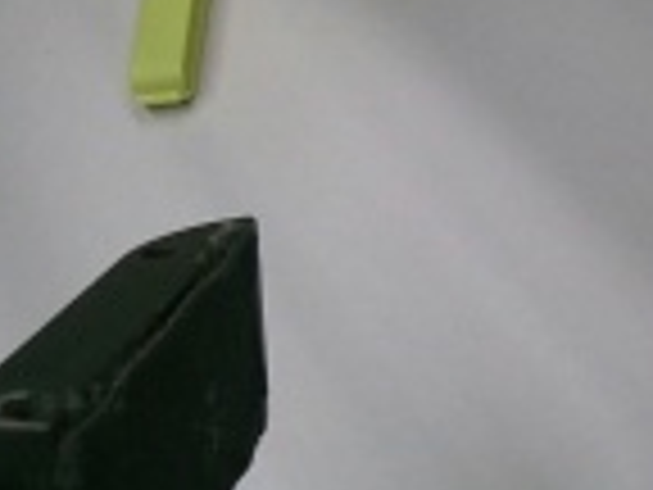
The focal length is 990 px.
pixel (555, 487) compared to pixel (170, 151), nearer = Pixel (555, 487).
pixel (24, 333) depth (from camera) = 21.9 centimeters.
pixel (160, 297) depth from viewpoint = 8.3 centimeters.
